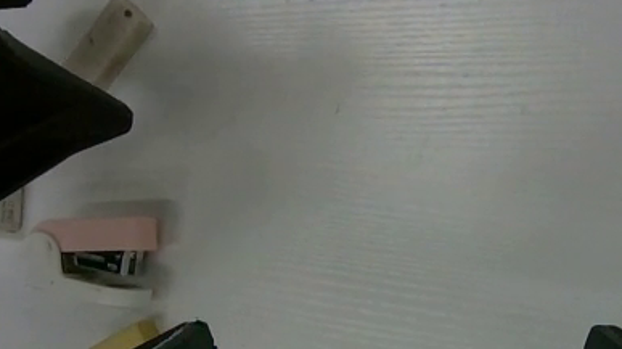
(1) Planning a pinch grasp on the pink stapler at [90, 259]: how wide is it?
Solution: About 2.0 inches.
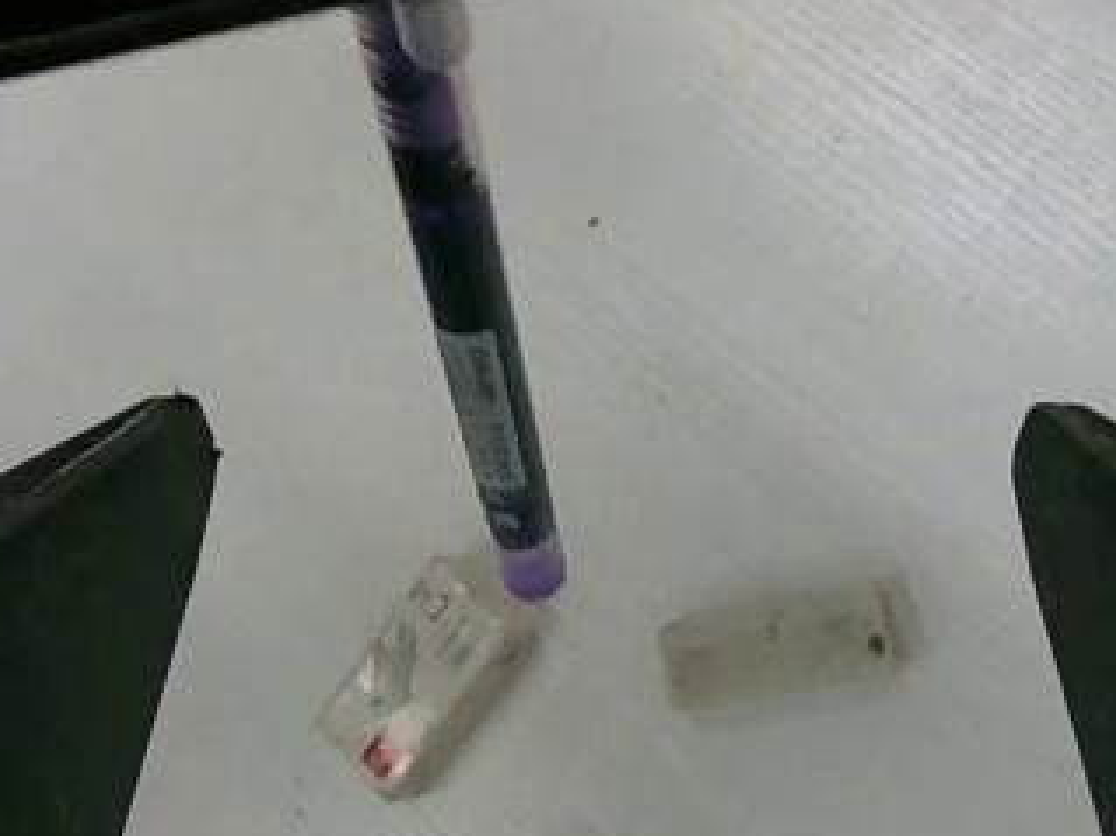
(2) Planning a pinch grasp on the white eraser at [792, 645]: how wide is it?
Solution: About 0.8 inches.
